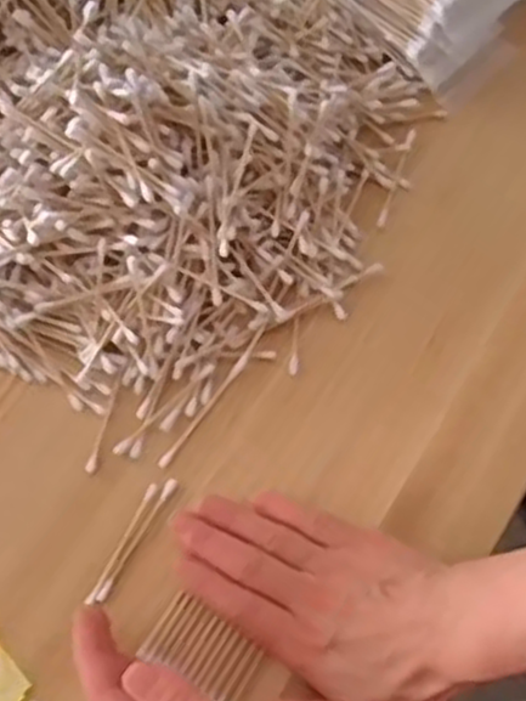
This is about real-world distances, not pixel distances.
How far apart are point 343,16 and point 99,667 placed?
0.40 metres

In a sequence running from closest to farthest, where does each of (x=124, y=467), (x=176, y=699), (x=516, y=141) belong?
(x=176, y=699) < (x=124, y=467) < (x=516, y=141)

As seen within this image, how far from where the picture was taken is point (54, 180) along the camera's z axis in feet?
1.65

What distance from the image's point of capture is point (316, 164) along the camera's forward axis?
516mm

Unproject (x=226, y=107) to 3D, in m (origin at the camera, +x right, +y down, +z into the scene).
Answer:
(-0.019, -0.133, 0.509)

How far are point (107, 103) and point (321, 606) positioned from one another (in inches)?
10.99

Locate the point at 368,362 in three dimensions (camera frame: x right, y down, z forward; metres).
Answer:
(0.059, 0.007, 0.513)

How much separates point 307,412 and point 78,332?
0.13 meters

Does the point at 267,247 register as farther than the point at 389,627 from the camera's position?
Yes

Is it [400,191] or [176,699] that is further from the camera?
[400,191]

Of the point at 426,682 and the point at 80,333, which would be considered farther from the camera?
the point at 80,333

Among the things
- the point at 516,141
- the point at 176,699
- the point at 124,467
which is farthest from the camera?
the point at 516,141

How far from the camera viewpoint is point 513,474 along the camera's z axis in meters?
0.49

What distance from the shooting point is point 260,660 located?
46.3cm

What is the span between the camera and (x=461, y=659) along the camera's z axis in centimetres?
39.0

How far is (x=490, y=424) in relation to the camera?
1.647 feet

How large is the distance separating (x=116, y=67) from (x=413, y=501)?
28.2 centimetres

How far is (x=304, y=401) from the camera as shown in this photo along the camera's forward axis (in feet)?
1.65

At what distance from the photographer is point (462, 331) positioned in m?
0.52

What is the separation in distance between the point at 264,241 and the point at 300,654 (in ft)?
0.72

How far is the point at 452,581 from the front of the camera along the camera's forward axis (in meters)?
0.41

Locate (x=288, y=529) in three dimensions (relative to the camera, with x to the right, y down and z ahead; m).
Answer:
(0.013, 0.090, 0.466)

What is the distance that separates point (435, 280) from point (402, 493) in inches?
4.95
